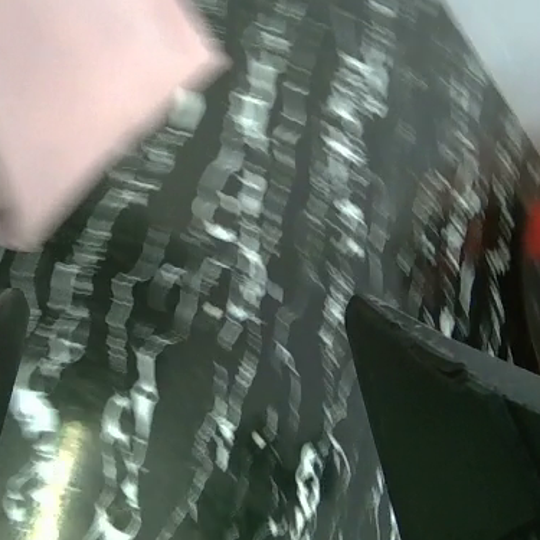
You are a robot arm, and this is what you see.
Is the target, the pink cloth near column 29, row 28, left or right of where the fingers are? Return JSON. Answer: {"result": "left"}
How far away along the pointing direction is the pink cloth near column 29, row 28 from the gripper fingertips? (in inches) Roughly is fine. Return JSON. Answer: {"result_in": 5}
